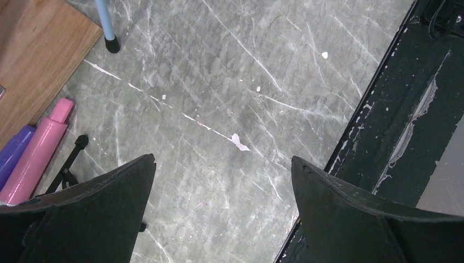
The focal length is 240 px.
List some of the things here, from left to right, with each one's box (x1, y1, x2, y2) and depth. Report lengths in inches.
- pink bottle: [0, 98, 73, 205]; 13.3 in
- brown wooden board: [0, 0, 102, 148]; 14.7 in
- black tripod: [44, 135, 147, 232]; 12.4 in
- light blue metal leg: [95, 0, 120, 53]; 14.0 in

